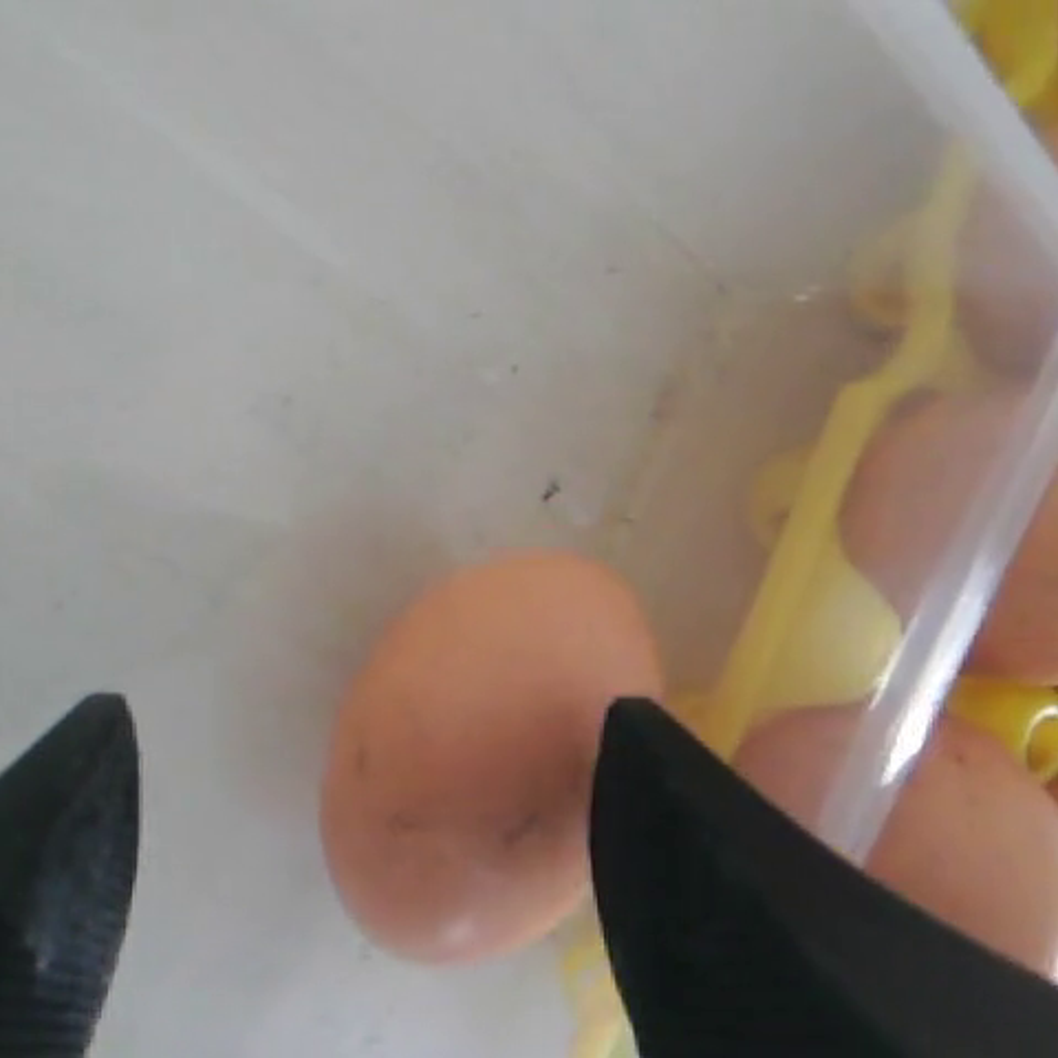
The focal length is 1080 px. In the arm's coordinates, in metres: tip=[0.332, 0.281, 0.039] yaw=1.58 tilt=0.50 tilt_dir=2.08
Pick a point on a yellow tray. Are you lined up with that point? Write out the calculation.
Yellow tray: pixel (823, 596)
Going straight down, the gripper lands at: (257, 677)
Offset right in the image ≈ 0.072 m
Offset up in the image ≈ 0.013 m
Image right, in the arm's axes = (cos(yaw), sin(yaw)) = (cos(1.58), sin(1.58)) = (-0.009, 1.000)
Image up, in the arm's axes = (-sin(yaw), cos(yaw)) = (-1.000, -0.009)
Move = offset right × image right + offset up × image up = 0.072 × (-0.009, 1.000) + 0.013 × (-1.000, -0.009) = (-0.014, 0.072) m
New position = tip + move = (0.332, 0.281) + (-0.014, 0.072) = (0.318, 0.353) m
Length of the move = √((-0.014)² + 0.072²) = 0.073 m
Lined up (within 0.02 m)? 0.073 ≥ 0.02, so no
